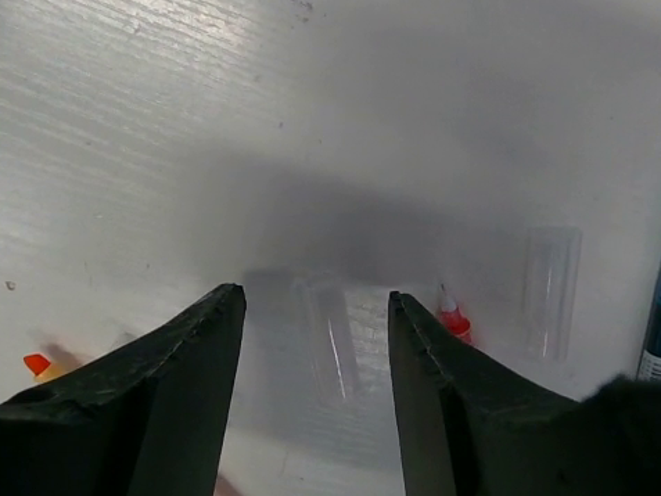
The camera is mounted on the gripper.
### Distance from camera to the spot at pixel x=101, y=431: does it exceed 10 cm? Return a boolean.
false

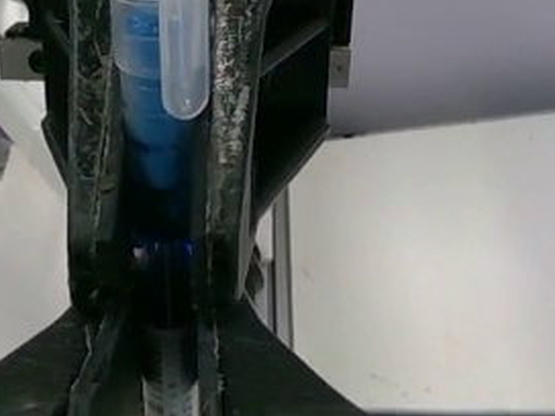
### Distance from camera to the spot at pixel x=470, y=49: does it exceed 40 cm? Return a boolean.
true

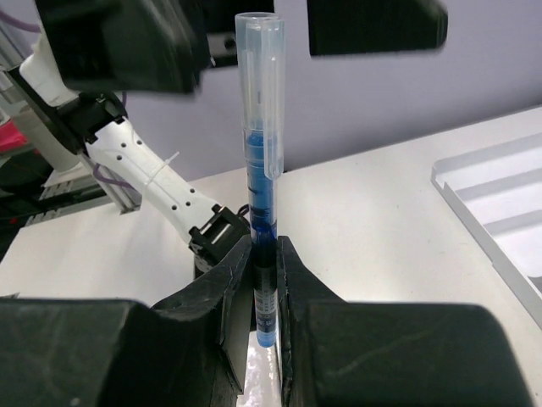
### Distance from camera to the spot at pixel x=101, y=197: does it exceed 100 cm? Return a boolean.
false

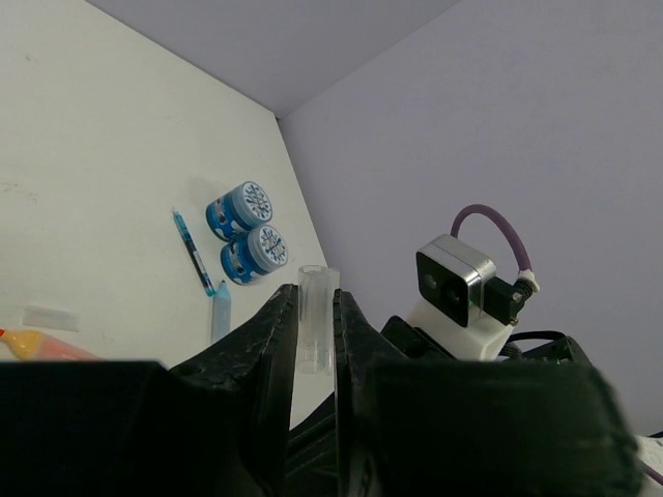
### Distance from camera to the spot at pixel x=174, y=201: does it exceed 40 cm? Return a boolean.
true

